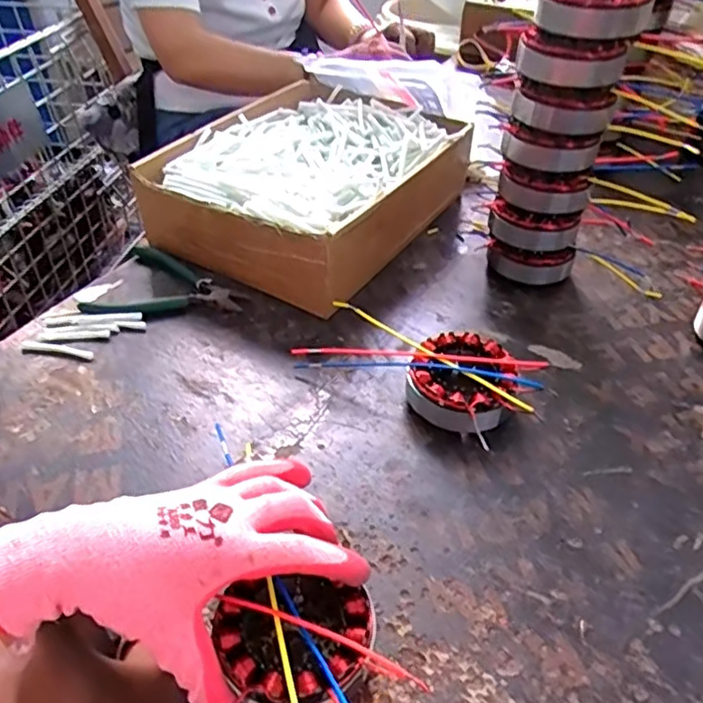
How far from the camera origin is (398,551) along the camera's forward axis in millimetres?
410

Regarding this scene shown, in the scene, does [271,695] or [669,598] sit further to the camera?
[669,598]

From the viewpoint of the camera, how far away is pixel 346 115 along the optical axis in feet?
2.430

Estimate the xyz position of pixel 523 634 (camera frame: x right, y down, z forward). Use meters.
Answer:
(0.103, 0.169, 0.370)

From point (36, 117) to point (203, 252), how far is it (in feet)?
2.762

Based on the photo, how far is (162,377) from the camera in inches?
20.62

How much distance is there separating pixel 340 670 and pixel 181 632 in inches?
3.25

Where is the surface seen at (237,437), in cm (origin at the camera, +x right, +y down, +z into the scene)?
(-8.8, 6.6, 47.7)

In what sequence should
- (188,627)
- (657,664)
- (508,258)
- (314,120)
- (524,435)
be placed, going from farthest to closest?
1. (314,120)
2. (508,258)
3. (524,435)
4. (657,664)
5. (188,627)

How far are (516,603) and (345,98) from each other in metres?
0.619

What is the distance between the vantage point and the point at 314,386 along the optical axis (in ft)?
1.702

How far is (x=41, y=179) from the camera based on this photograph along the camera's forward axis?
1190mm

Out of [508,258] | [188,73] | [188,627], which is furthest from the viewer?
[188,73]

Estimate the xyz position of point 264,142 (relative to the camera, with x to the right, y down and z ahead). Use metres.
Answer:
(-0.097, -0.233, 0.689)

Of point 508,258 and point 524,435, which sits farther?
point 508,258

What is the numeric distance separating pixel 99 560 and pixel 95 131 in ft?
3.718

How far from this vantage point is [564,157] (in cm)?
55.3

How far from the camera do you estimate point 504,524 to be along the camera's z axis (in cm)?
42.7

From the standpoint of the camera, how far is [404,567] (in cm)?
40.1

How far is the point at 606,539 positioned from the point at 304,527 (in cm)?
21.1

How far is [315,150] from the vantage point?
691mm

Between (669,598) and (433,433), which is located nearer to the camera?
(669,598)

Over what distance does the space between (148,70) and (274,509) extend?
990mm
